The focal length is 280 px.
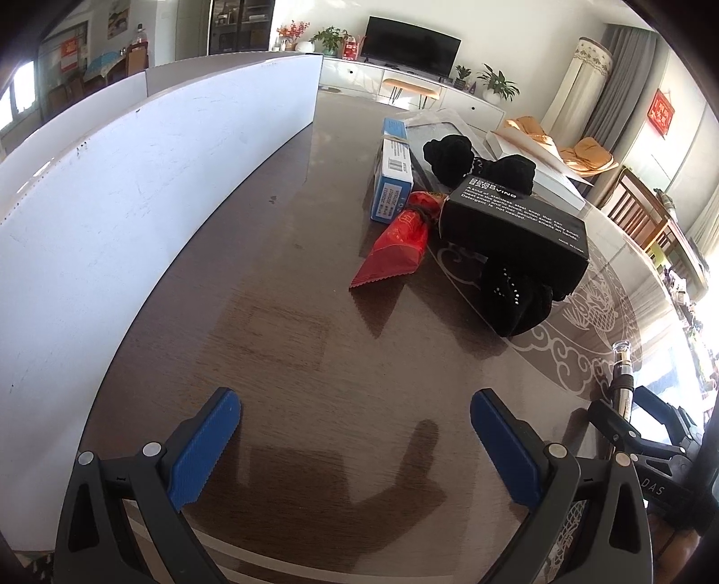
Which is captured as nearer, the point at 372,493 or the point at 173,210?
the point at 372,493

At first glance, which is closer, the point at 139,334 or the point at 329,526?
the point at 329,526

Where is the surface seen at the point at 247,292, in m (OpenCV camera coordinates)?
(-0.059, -0.011, 0.149)

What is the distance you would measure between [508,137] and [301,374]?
22.04 inches

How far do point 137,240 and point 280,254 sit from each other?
8.9 cm

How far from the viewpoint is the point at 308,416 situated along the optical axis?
11.9 centimetres

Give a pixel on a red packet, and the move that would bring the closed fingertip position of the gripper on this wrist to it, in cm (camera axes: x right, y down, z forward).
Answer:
(396, 247), offset (2.4, -7.0, 1.7)

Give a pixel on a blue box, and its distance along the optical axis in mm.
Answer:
[393, 180], 170 mm

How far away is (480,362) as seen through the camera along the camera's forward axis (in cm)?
15.1

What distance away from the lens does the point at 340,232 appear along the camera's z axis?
0.188m

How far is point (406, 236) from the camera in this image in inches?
6.14

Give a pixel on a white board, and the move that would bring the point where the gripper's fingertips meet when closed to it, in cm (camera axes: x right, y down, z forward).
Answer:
(135, 180), offset (-10.2, -9.7, -4.0)

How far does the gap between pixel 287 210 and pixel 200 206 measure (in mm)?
65

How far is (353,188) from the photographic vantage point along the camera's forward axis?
8.85 inches

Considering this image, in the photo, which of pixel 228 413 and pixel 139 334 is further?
pixel 139 334

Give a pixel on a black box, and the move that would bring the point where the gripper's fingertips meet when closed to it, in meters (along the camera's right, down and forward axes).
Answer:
(517, 220), offset (0.104, -0.092, 0.014)

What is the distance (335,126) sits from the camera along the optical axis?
12.23 inches

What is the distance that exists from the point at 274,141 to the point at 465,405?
0.276 meters

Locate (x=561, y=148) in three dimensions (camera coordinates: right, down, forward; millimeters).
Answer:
(1836, -1435, 1588)

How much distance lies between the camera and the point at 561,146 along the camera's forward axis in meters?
1.666

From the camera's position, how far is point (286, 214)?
0.190 meters
